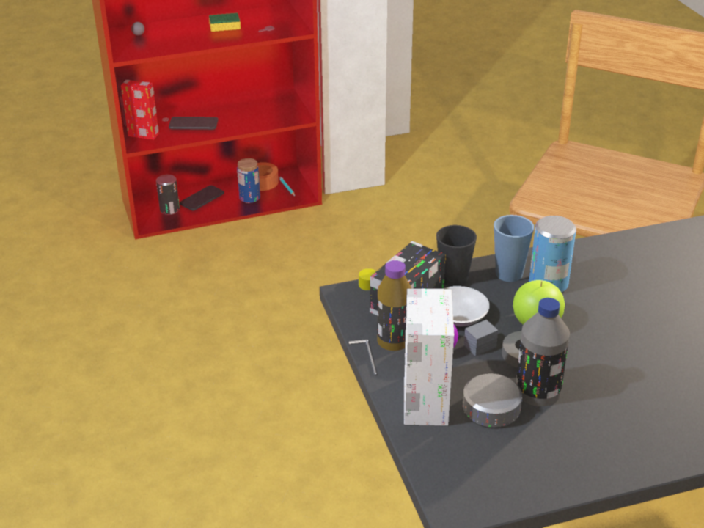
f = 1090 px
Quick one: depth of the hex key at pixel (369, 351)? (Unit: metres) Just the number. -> 1.71
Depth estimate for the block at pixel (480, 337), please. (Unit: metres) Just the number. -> 1.69
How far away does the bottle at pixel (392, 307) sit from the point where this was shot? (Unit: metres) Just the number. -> 1.66
